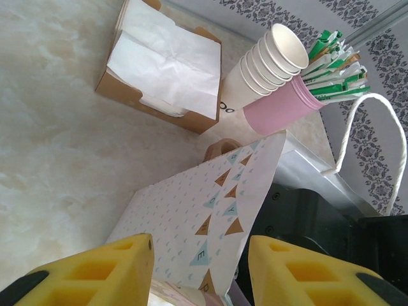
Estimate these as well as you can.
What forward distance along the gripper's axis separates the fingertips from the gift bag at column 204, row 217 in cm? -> 5.8 cm
